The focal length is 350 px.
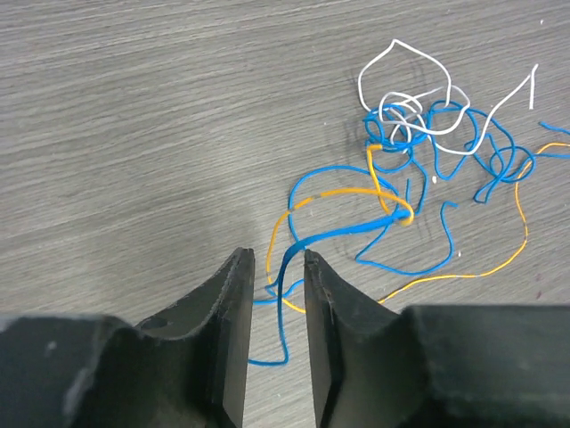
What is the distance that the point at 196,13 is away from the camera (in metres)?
0.221

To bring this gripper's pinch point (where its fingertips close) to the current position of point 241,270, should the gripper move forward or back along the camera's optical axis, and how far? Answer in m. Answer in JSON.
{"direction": "back", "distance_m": 0.035}

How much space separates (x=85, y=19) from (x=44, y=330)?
0.767ft

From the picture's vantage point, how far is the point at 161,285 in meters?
0.215

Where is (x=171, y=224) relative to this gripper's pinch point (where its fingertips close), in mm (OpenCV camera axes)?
(-67, -13, 67)

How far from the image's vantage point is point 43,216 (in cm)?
19.9

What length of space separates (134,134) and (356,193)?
151mm

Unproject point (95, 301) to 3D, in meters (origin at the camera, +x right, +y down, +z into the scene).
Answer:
(-0.113, 0.051, 0.205)

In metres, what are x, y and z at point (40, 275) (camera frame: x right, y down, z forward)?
(-0.141, 0.034, 0.198)

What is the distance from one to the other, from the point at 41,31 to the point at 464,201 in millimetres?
304

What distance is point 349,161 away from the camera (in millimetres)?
247

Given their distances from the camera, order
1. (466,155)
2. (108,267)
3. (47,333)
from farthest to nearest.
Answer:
(466,155), (108,267), (47,333)

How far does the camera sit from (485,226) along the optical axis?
27.6 cm

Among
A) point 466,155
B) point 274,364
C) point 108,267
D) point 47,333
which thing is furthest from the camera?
point 466,155

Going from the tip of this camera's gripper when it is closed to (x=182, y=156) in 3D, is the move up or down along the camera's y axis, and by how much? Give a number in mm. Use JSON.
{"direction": "up", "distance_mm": 55}

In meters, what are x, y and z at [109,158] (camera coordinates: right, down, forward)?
(-0.106, -0.034, 0.208)

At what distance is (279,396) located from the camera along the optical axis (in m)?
0.233

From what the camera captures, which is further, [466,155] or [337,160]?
[466,155]

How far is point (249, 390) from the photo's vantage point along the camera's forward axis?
0.748ft

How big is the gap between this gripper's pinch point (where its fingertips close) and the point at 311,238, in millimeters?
89

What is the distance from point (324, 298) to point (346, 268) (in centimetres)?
15.9

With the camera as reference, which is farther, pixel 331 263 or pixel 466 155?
pixel 466 155

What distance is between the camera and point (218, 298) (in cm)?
9.1

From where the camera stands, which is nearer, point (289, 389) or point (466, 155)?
point (289, 389)

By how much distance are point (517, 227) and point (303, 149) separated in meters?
0.192

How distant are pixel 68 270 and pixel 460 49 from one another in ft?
1.041

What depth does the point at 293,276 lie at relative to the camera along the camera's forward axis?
0.236m
